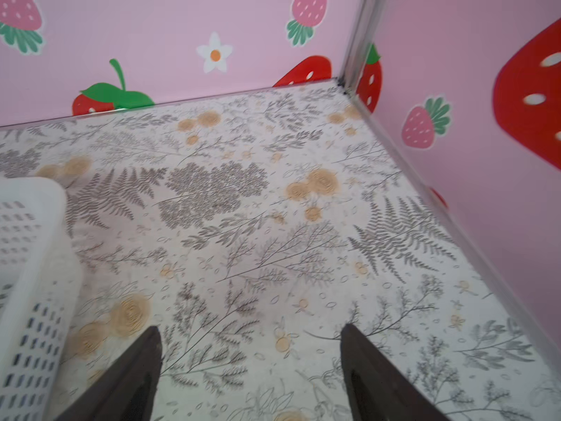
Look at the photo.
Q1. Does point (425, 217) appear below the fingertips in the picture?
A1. No.

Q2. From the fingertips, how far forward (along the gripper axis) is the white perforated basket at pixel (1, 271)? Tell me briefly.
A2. 5.8in or so.

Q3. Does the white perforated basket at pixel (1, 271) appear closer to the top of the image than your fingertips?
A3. Yes.

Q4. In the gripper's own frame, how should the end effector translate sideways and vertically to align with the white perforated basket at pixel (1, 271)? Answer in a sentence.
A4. It's 10.9in left and 3.7in down.

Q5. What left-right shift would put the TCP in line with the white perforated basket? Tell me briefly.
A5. 10.9in left or so.

